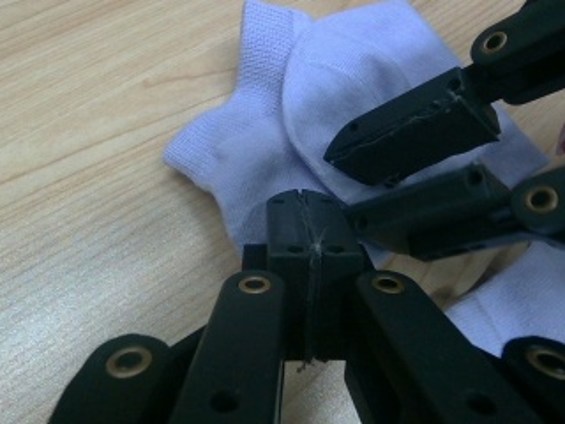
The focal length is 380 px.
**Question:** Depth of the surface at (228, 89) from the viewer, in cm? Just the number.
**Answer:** 13.6

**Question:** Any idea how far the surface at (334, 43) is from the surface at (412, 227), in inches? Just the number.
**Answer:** 2.9

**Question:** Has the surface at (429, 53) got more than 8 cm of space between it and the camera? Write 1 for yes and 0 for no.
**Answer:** 1

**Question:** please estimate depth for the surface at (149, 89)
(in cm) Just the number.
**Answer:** 13.1

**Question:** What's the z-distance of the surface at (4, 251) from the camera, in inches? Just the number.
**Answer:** 3.9

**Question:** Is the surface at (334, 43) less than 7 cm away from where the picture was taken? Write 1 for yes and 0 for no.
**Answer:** 0

